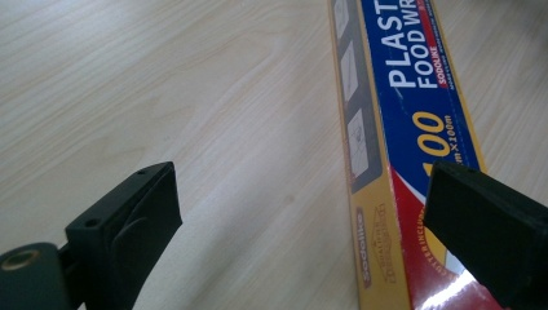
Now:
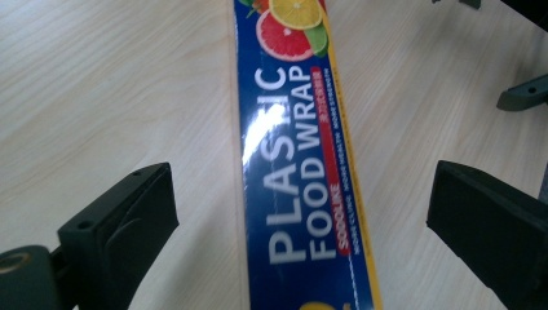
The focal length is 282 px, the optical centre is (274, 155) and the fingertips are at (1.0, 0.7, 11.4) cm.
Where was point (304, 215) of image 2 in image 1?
[412, 61]
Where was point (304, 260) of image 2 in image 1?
[414, 87]
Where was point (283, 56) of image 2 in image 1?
out of view
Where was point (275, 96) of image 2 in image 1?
out of view
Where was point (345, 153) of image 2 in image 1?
[438, 32]
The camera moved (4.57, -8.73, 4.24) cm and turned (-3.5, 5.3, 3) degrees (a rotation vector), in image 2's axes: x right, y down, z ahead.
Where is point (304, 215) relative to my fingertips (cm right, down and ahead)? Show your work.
Same point in image 1: (412, 61)
Lens distortion: small
Corrected for the turn = (412, 61) rotated by (3.5, -5.3, -3) degrees = (378, 39)
Parallax in y = 39 - 215 = -176 px
Pixels from centre = 39 - 155 = -116 px
Depth = (focal length * move down - pixels from centre * move ahead) / parallax = (282 * (-8.73) - (-116) * 4.24) / (-176) = (-2461.86 - (-491.84)) / (-176) = -1970.02 / (-176) = 11.2 cm
Right of the camera = (x - centre x) * depth / focal length = (304 - 274) * 11.2 / 282 = 1.2 cm
Down from the camera = (y - centre y) * depth / focal length = (215 - 155) * 11.2 / 282 = 2.4 cm
Offset = (right, down, depth) - fingertips = (1.2, 2.4, 11.2) - (1.0, 0.7, 11.4) = (0.2, 1.7, -0.2) cm
Would the fingertips close on that exact spot? maybe
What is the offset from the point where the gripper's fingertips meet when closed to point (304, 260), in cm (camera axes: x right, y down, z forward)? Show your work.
Same point in image 1: (414, 87)
Lens distortion: small
Corrected for the turn = (414, 87) rotated by (3.5, -5.3, -3) degrees = (381, 65)
Parallax in y = 65 - 260 = -195 px
Pixels from centre = 65 - 155 = -90 px
Depth = (focal length * move down - pixels from centre * move ahead) / parallax = (282 * (-8.73) - (-90) * 4.24) / (-195) = (-2461.86 - (-381.6)) / (-195) = -2080.26 / (-195) = 10.7 cm
Right of the camera = (x - centre x) * depth / focal length = (304 - 274) * 10.7 / 282 = 1.1 cm
Down from the camera = (y - centre y) * depth / focal length = (260 - 155) * 10.7 / 282 = 4.0 cm
Offset = (right, down, depth) - fingertips = (1.1, 4.0, 10.7) - (1.0, 0.7, 11.4) = (0.1, 3.3, -0.7) cm
Would the fingertips close on that exact spot? no
